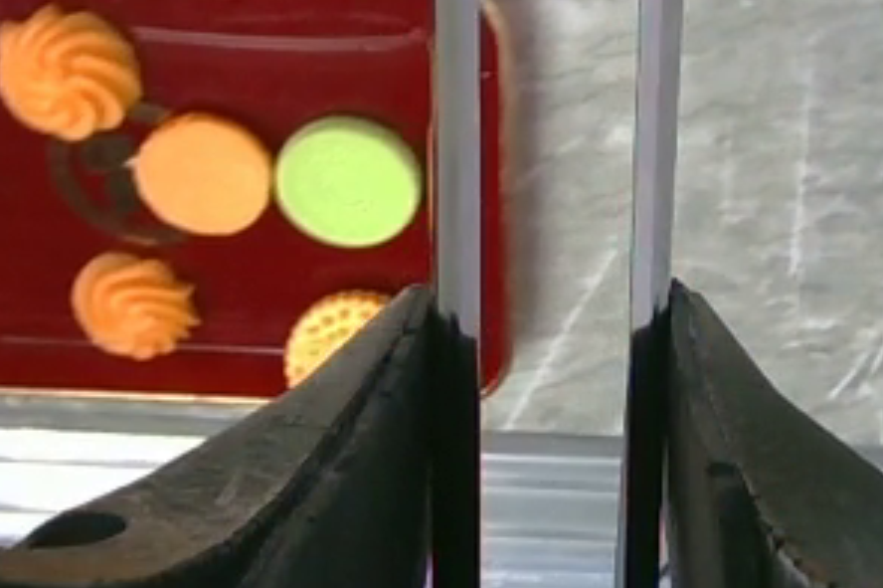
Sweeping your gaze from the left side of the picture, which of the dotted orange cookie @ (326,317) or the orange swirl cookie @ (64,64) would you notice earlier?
the orange swirl cookie
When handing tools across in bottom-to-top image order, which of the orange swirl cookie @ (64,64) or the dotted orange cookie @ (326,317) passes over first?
the dotted orange cookie
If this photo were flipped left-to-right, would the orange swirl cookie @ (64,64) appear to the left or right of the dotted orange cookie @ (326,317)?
right
